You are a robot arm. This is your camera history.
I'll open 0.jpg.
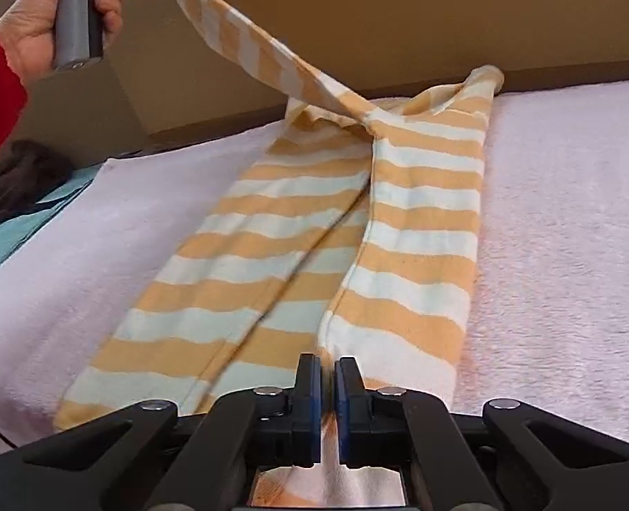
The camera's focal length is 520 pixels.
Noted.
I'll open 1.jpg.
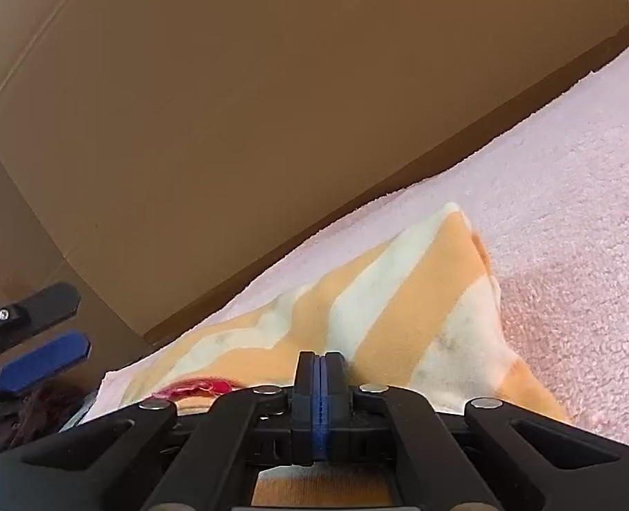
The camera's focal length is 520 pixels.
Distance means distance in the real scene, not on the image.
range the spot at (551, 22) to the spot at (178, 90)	34.5 cm
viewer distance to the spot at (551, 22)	37.0 cm
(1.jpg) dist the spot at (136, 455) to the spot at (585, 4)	44.9 cm
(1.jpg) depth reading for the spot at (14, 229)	59.4 cm
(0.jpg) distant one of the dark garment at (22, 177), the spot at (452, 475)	The dark garment at (22, 177)
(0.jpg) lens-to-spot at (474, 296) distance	24.0 cm
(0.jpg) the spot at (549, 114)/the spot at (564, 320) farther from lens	The spot at (549, 114)
